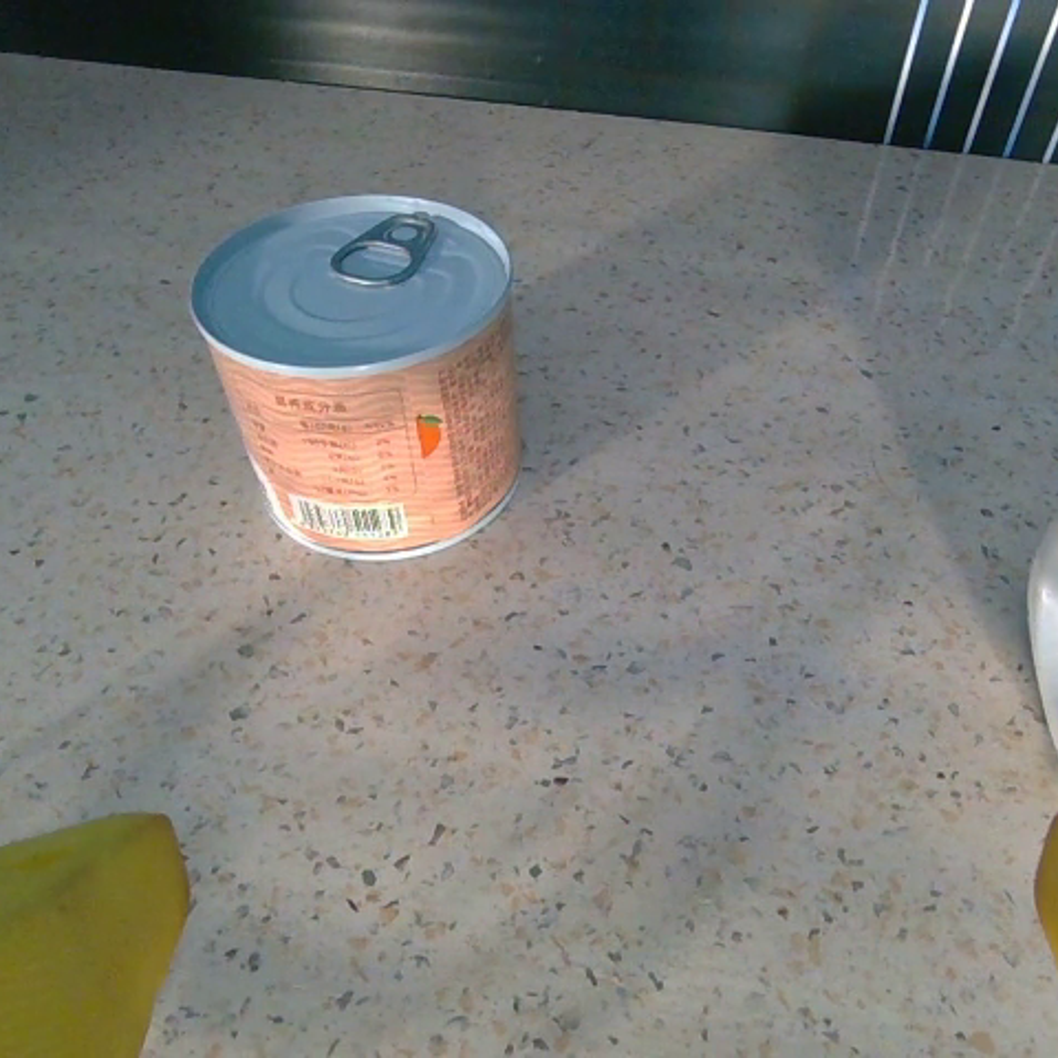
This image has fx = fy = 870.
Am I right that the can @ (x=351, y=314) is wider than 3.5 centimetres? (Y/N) Y
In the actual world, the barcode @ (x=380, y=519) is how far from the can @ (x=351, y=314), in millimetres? They're about 50 millimetres apart.
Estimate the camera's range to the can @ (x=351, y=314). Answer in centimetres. Approximately 19.5 centimetres.
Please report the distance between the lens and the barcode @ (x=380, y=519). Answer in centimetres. Around 21.4 centimetres.
